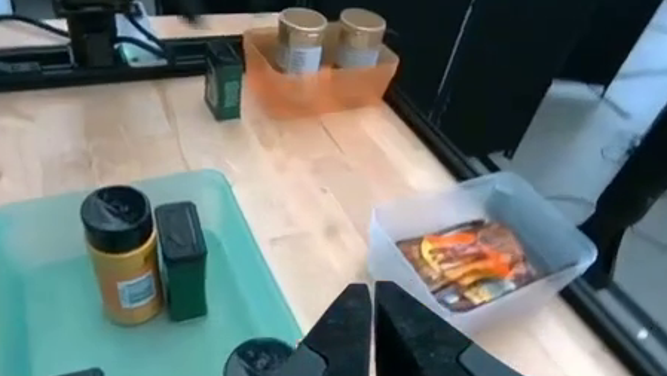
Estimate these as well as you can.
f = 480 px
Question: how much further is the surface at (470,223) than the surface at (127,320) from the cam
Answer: 133mm

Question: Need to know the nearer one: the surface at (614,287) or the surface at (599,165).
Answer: The surface at (614,287)

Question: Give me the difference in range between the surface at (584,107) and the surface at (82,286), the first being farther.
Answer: 2356mm

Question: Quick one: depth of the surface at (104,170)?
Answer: 499mm

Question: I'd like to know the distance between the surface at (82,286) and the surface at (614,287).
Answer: 1819mm

